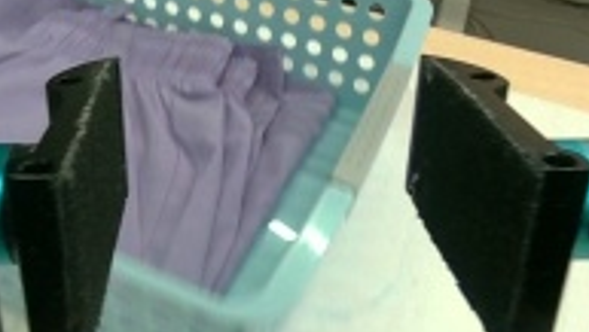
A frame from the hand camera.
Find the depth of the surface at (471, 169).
Approximately 0.096 m.
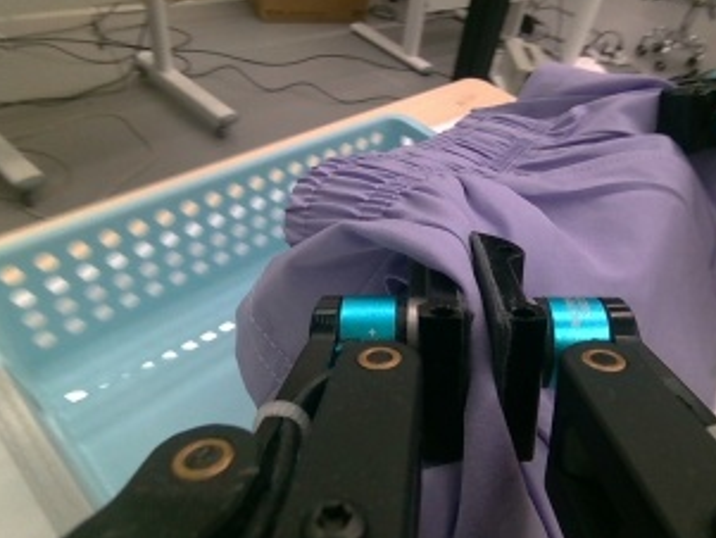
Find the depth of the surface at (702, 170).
Approximately 0.174 m.
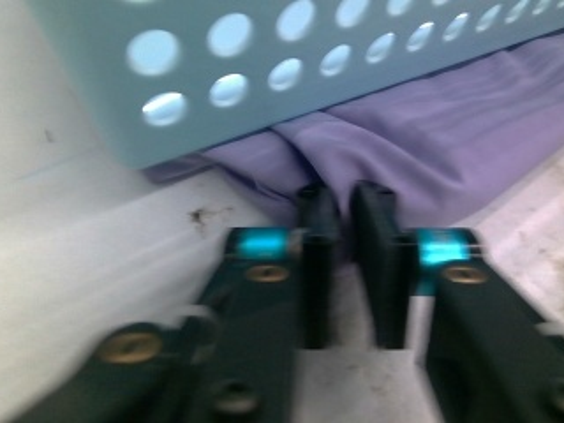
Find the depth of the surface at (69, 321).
Approximately 0.101 m.
